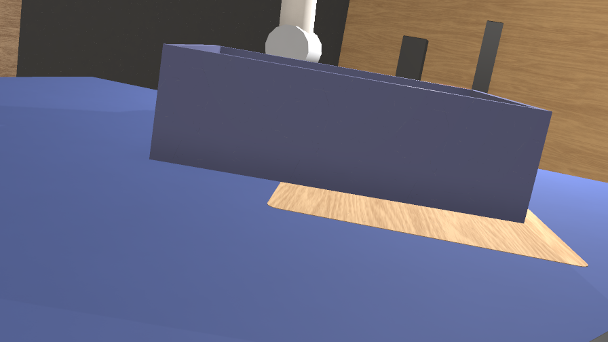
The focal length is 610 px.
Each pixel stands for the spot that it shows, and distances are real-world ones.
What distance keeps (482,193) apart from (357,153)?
13.8cm

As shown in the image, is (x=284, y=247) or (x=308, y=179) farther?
(x=308, y=179)

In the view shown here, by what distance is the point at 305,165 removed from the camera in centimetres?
63.3

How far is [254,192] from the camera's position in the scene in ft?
1.898

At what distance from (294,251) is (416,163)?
24.1 centimetres

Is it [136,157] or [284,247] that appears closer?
[284,247]

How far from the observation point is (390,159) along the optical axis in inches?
24.79

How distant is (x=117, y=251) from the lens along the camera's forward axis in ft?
1.241

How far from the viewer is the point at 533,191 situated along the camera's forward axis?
843 mm

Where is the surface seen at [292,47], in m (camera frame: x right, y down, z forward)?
(-0.020, -0.208, 1.024)

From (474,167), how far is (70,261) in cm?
42.1

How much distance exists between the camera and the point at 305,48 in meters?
1.018

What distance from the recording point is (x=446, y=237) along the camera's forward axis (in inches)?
21.15

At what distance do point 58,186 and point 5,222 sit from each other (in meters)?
0.097

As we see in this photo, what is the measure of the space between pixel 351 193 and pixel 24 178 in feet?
1.027

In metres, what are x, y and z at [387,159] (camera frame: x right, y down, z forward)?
(0.086, -0.012, 0.630)

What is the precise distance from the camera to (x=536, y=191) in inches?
33.35

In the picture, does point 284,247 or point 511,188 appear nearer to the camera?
point 284,247

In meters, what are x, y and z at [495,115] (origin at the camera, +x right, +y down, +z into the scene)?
(0.195, -0.056, 0.618)

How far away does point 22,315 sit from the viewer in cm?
28.3

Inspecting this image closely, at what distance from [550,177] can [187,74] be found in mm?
662
